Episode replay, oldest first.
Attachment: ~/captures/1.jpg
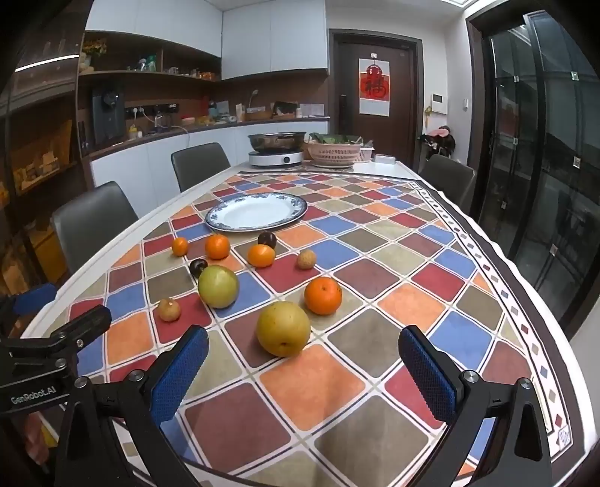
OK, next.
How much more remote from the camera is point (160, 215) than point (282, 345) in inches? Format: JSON {"result_in": 13.5}
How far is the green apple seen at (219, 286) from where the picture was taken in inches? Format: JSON {"result_in": 9.1}
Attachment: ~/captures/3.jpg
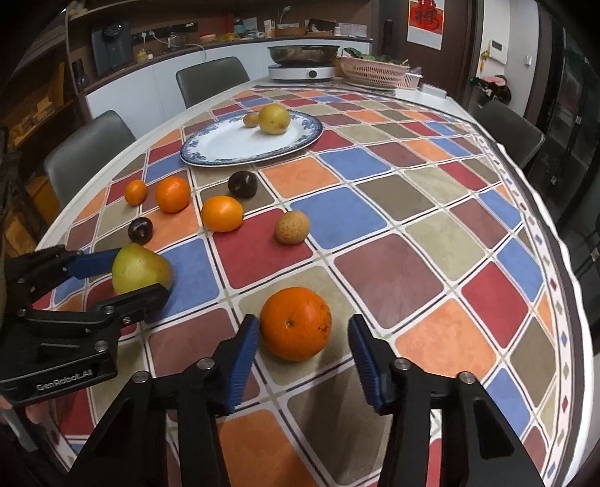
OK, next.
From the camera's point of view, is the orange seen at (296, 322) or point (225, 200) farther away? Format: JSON {"result": "point (225, 200)"}
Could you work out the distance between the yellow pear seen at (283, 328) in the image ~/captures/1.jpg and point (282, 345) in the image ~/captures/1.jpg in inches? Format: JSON {"result_in": 0.6}
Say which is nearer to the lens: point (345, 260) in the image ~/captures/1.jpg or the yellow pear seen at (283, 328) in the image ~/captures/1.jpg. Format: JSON {"result": "yellow pear seen at (283, 328) in the image ~/captures/1.jpg"}
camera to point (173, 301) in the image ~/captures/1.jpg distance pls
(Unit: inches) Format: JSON {"result_in": 9.1}
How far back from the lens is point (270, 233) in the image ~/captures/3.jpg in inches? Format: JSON {"result_in": 7.6}
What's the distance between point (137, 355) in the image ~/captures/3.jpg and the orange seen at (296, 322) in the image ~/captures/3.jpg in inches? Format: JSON {"result_in": 4.9}
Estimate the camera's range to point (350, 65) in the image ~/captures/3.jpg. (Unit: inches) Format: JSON {"result_in": 20.5}
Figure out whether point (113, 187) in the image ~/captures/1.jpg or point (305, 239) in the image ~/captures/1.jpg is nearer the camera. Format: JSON {"result": "point (305, 239) in the image ~/captures/1.jpg"}
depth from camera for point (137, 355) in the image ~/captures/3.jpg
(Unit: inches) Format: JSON {"result_in": 5.0}
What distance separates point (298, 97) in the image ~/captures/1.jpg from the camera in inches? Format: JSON {"result_in": 75.4}
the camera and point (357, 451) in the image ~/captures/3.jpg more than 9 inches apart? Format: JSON {"result": false}
